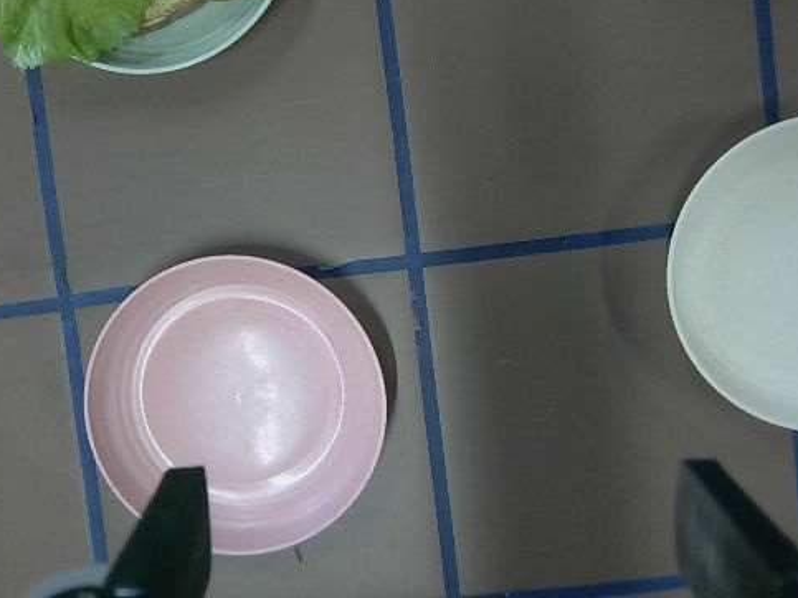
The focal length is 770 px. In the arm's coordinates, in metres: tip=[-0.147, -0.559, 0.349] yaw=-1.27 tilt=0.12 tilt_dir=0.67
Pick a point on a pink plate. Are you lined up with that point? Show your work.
Pink plate: at (232, 367)
Going straight down, the gripper lands at: (424, 288)
Gap right in the picture ≈ -0.132 m
Gap up in the picture ≈ -0.052 m
Picture right, in the arm's axes = (cos(yaw), sin(yaw)) = (cos(-1.27), sin(-1.27)) = (0.296, -0.955)
Picture up, in the arm's axes = (-sin(yaw), cos(yaw)) = (0.955, 0.296)
Move = gap right · picture right + gap up · picture up = -0.132 · (0.296, -0.955) + (-0.052) · (0.955, 0.296) = (-0.089, 0.111) m
New position = tip + move = (-0.147, -0.559) + (-0.089, 0.111) = (-0.236, -0.448) m
Length of the move = √((-0.089)² + 0.111²) = 0.142 m
Lined up (within 0.02 m)? 0.142 ≥ 0.02, so no
